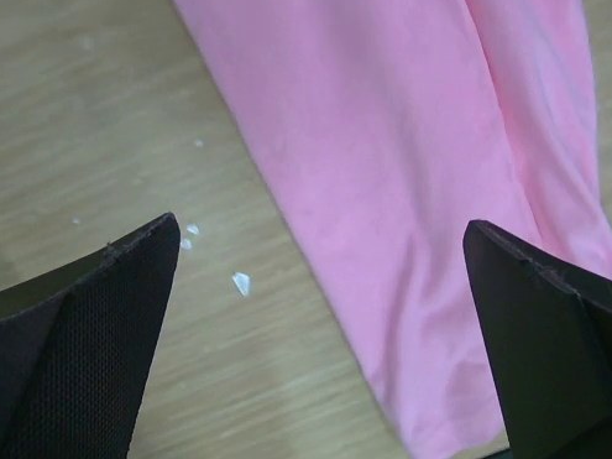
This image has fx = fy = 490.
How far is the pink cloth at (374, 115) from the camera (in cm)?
26.8
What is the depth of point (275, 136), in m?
0.26
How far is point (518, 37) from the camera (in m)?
0.26
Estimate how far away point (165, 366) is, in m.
0.30
